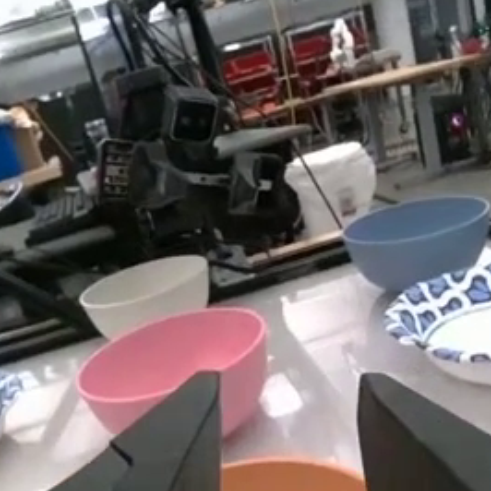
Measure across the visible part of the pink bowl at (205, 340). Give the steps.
Actual span ≈ 14.5 cm
Opposite edges: (80, 371), (264, 371)
Span in the image = 264 - 80 = 184 px
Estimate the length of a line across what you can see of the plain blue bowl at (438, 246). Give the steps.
Actual span ≈ 14.0 cm
Opposite edges: (354, 263), (488, 215)
Span in the image = √((488 - 354)² + (263 - 215)²) = 142 px
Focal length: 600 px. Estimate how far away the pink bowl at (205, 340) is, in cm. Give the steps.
Depth = focal length · actual span / span in the image = 600 · 14.5 / 184 = 47.3 cm
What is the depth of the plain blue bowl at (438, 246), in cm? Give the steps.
Depth = focal length · actual span / span in the image = 600 · 14.0 / 142 = 59.2 cm
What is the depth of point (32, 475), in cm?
49.1
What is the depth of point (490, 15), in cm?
445.3
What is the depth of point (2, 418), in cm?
51.9
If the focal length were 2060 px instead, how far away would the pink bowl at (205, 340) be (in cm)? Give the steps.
Depth = focal length · actual span / span in the image = 2060 · 14.5 / 184 = 162.3 cm
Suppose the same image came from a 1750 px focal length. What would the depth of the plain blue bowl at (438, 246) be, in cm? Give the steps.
Depth = focal length · actual span / span in the image = 1750 · 14.0 / 142 = 172.5 cm
